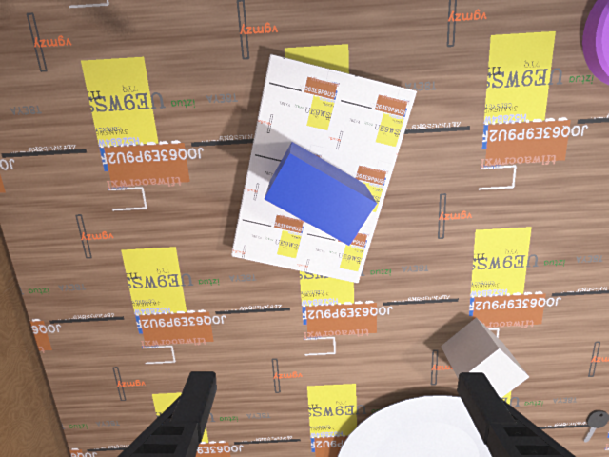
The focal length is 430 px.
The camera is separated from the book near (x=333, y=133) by 363 mm.
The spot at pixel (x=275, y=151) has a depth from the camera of 367 mm.
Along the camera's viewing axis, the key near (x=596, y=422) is 488 mm out.
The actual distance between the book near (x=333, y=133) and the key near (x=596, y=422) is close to 448 mm.
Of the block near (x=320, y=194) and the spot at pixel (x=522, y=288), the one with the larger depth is the spot at pixel (x=522, y=288).
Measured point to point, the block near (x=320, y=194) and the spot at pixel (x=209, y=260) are 160 mm apart.
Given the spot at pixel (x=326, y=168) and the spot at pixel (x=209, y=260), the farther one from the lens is the spot at pixel (x=209, y=260).
